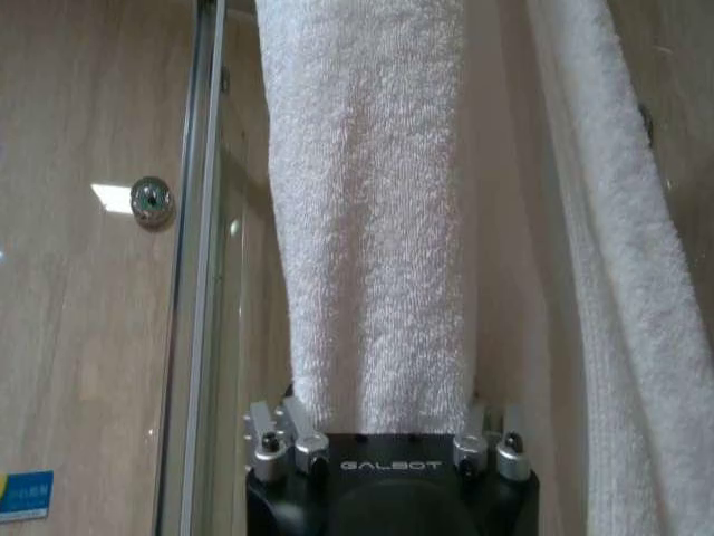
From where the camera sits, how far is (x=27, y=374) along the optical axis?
27.85 inches

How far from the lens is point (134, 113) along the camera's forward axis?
0.891 m

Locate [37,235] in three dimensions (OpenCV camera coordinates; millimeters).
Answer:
(-689, -61, 769)

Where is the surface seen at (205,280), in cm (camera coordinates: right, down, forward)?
(-17.8, 0.6, 41.8)

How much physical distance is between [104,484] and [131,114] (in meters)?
0.633

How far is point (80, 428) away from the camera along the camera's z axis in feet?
2.332

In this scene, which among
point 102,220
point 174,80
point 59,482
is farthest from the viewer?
point 174,80

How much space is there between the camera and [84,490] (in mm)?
689

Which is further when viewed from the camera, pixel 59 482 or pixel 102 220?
pixel 102 220

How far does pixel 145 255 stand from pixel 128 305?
0.092 m

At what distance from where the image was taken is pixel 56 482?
0.681 metres

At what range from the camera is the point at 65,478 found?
2.251 ft

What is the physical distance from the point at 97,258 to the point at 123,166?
6.97 inches

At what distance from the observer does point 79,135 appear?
0.841m

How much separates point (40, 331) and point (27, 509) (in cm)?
24.9

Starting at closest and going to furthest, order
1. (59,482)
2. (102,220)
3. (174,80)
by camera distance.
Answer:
(59,482), (102,220), (174,80)

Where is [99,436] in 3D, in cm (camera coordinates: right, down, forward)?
(-51.8, 24.3, 71.6)

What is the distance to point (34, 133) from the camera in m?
0.814

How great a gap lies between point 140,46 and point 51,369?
62.6cm

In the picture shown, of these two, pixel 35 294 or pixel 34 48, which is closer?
pixel 35 294

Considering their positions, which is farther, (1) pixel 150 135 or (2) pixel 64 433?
(1) pixel 150 135

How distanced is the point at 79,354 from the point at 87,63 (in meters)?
0.542

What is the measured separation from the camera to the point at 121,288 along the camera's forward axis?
2.591 feet
